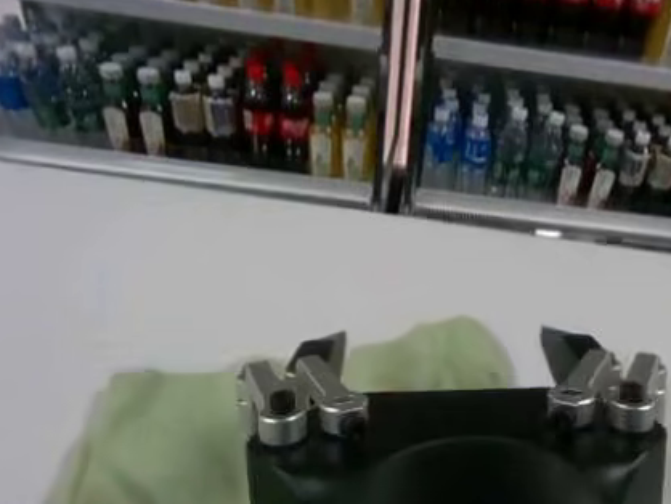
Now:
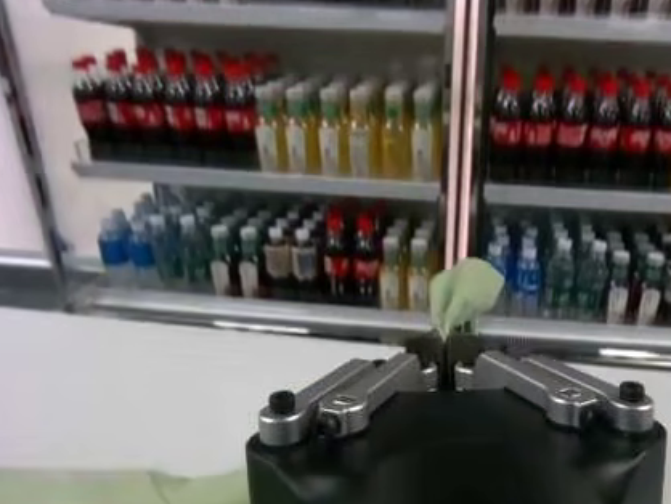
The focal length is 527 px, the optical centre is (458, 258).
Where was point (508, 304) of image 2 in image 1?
[453, 177]
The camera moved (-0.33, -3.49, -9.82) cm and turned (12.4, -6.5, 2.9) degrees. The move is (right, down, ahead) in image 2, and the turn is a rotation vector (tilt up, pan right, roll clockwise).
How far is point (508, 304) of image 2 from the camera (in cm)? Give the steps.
Match in image 1: (453, 177)
Lens distortion: small
Without the rotation = (453, 177) rotated by (-12.4, 6.5, -2.9) degrees = (512, 291)
Shift in y = 291 − 304 = -13 px
Pixels from centre = 291 − 258 = 33 px
Depth = (focal length × move down − pixels from centre × move ahead) ÷ shift = (527 × (-3.49) − 33 × (-9.82)) ÷ (-13) = (-1839.23 − (-324.06)) ÷ (-13) = -1515.17 ÷ (-13) = 116.6 cm
